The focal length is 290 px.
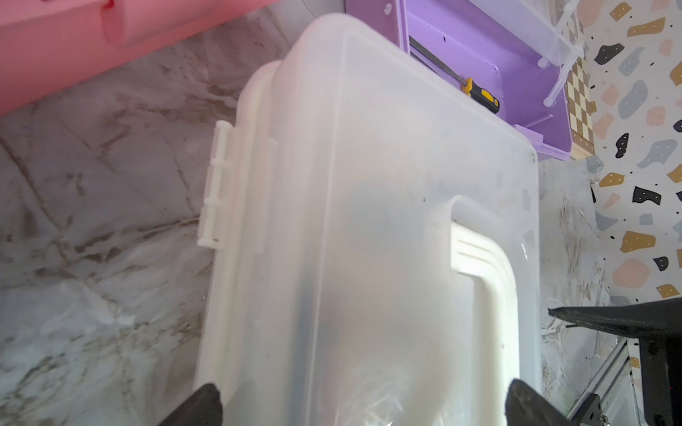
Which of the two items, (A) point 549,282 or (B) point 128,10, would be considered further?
(A) point 549,282

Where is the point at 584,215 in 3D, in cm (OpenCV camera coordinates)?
(45.2, 0.5, 51.1)

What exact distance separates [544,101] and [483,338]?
1.110 feet

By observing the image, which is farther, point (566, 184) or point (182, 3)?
point (566, 184)

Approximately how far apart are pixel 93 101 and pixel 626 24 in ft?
2.675

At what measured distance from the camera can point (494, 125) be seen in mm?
134

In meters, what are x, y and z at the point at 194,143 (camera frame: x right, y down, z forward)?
(-0.088, -0.039, 0.189)

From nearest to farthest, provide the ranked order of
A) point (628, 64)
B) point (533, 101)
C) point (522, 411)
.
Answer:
1. point (522, 411)
2. point (533, 101)
3. point (628, 64)

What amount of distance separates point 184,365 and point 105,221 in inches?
3.25

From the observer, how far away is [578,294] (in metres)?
0.457

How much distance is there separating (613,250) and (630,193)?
4.39 inches

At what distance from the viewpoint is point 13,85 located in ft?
0.435

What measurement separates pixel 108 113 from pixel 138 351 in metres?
0.118

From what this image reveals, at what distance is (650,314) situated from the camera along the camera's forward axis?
0.461ft

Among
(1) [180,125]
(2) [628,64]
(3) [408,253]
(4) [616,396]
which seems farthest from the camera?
(2) [628,64]

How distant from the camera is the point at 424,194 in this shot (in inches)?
4.31

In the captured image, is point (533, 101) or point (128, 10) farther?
point (533, 101)

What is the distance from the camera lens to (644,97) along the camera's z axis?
20.36 inches

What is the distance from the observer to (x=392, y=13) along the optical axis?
20.3cm

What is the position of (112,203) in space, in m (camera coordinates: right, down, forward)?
(-0.118, -0.004, 0.165)

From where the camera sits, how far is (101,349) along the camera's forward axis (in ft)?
0.502

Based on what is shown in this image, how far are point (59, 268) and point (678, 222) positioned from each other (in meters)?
0.817

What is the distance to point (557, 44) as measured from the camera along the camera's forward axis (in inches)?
11.37
